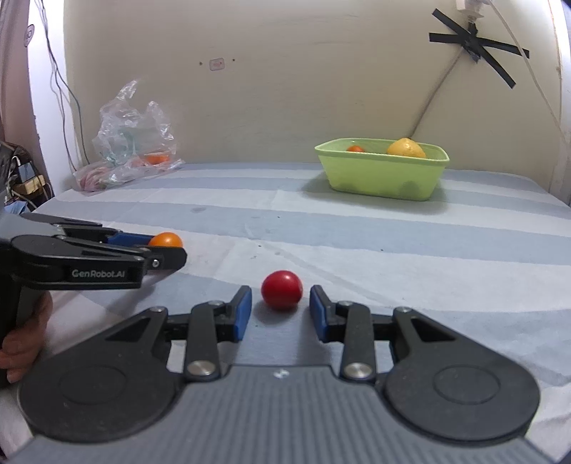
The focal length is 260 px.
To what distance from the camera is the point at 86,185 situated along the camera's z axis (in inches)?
19.69

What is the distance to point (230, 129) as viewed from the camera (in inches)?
21.44

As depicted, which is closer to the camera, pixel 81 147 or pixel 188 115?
pixel 188 115

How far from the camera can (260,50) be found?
44.3 centimetres

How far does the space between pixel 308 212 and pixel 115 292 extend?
0.704 feet

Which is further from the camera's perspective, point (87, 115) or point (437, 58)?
point (87, 115)

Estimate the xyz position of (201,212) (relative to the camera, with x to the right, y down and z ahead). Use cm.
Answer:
(-9.5, -2.0, 32.2)

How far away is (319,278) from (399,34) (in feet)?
1.537

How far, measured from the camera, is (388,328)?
0.284ft

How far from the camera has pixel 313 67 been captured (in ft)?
1.434

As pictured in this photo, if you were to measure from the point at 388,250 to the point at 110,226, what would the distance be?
0.345 metres

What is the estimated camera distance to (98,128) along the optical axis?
63.4 centimetres

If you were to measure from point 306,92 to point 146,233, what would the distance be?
0.385 meters

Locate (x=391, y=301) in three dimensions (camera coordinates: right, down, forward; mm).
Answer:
(77, 49, 163)

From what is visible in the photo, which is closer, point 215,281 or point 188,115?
point 215,281

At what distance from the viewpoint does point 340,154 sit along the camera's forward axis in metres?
0.304

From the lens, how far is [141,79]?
1.744ft

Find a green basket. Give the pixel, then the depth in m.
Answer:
[384, 178], 0.299 m

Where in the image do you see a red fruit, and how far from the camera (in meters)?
(281,289), 0.148 meters
